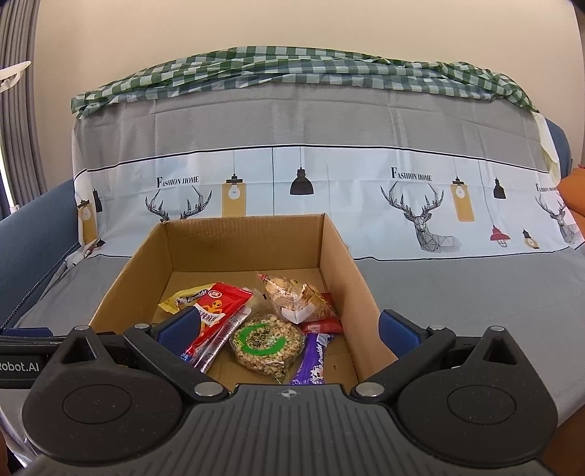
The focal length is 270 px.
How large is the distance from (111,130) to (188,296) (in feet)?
1.96

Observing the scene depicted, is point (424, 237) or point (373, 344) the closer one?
point (373, 344)

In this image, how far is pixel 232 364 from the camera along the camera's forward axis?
30.4 centimetres

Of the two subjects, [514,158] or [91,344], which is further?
[514,158]

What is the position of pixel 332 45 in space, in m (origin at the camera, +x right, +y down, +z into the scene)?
(0.136, -0.643, 0.701)

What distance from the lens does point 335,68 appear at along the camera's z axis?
60.6cm

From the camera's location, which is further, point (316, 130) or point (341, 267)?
point (316, 130)

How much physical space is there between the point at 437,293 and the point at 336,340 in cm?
23.4

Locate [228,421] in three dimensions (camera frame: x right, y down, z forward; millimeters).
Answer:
(-12, 35, 46)

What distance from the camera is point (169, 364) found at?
0.217 feet

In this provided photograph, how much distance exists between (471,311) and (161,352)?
1.571 ft

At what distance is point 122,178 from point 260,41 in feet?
1.95

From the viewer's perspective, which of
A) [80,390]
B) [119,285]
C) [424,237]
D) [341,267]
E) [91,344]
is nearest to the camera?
[80,390]

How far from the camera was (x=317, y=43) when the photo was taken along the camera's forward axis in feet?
2.29

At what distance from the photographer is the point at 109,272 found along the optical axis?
0.50 metres

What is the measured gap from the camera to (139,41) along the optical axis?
636mm

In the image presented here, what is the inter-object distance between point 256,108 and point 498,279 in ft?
2.31

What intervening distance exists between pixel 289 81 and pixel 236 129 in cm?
18.8

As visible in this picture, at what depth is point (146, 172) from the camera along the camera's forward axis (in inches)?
25.61

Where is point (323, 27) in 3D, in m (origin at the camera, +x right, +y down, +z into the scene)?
(0.107, -0.704, 0.673)

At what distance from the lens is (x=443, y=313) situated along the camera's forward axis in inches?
15.42

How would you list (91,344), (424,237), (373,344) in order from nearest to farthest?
(91,344) < (373,344) < (424,237)

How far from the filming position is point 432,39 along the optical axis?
67.0cm
